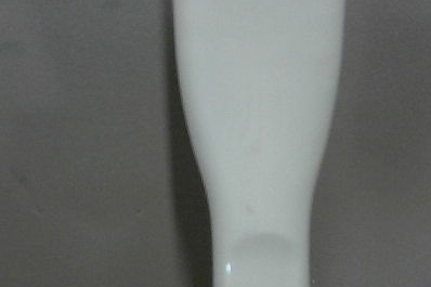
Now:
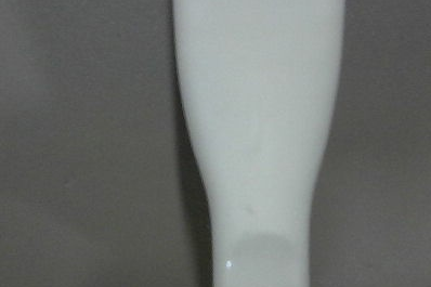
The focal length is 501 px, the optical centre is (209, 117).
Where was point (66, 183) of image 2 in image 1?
[136, 212]
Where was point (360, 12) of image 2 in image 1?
[403, 67]
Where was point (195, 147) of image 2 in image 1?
moved
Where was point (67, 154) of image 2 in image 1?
[138, 185]
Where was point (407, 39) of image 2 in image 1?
out of view
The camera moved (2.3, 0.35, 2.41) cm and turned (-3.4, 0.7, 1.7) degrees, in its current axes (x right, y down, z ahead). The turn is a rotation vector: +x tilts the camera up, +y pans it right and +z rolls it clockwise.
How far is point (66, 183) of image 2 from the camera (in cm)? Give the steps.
In image 1: (136, 212)
Lens distortion: small
Without the rotation = (136, 212) rotated by (3.4, -0.7, -1.7) degrees = (133, 184)
Shift in x = 133 - 66 = 67 px
Pixels from centre = 133 - 209 = -76 px
Depth = (focal length * move right - pixels from centre * move ahead) / shift = (501 * 2.3 - (-76) * 2.41) / 67 = (1152.3 - (-183.16)) / 67 = 1335.46 / 67 = 19.9 cm
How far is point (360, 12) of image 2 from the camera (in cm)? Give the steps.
In image 1: (403, 67)
Lens distortion: small
Without the rotation = (403, 67) rotated by (3.4, -0.7, -1.7) degrees = (396, 31)
Shift in x = 396 - 360 = 36 px
Pixels from centre = 396 - 209 = 187 px
Depth = (focal length * move right - pixels from centre * move ahead) / shift = (501 * 2.3 - 187 * 2.41) / 36 = (1152.3 - 450.67) / 36 = 701.63 / 36 = 19.5 cm
